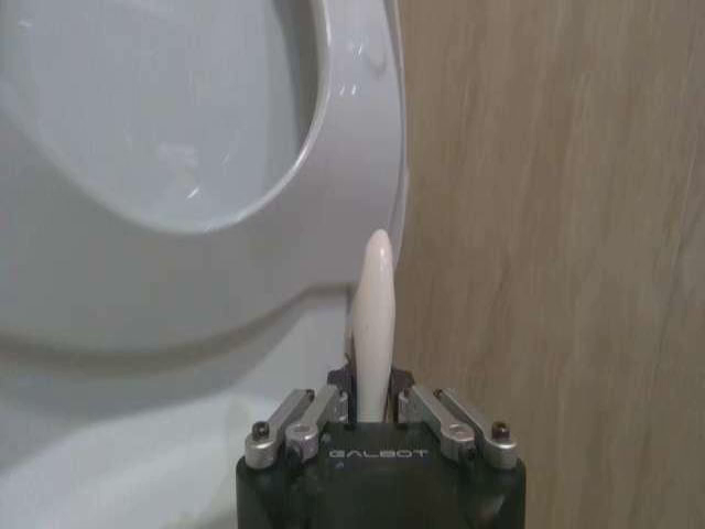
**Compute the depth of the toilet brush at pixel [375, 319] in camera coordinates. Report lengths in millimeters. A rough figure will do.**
Approx. 170 mm.

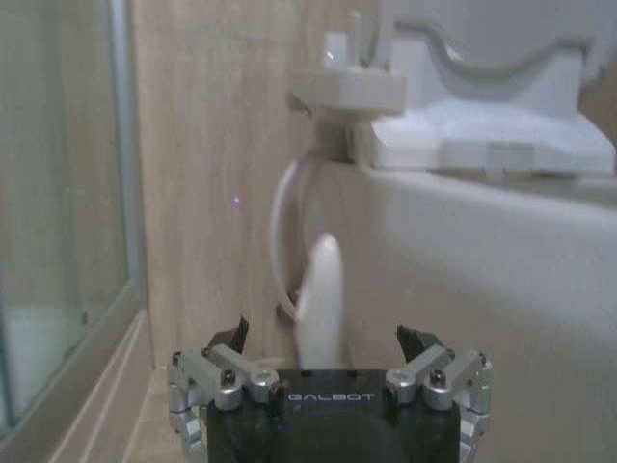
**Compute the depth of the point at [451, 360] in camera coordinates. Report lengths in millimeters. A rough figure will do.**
Approx. 137 mm.

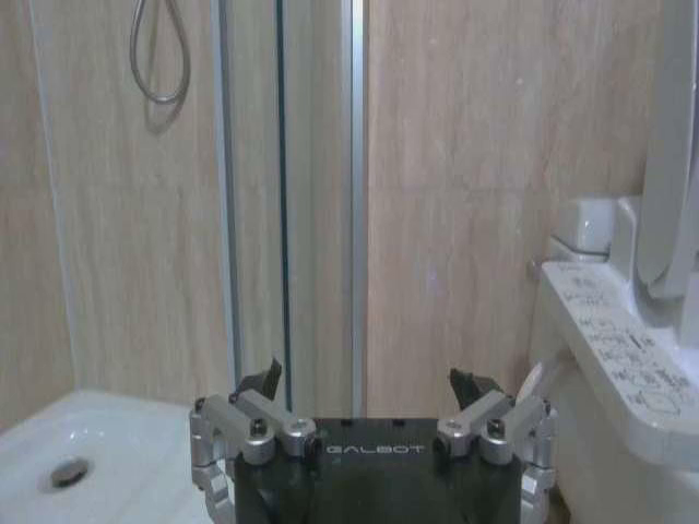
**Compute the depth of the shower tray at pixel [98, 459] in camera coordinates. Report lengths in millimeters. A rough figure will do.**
Approx. 773 mm.

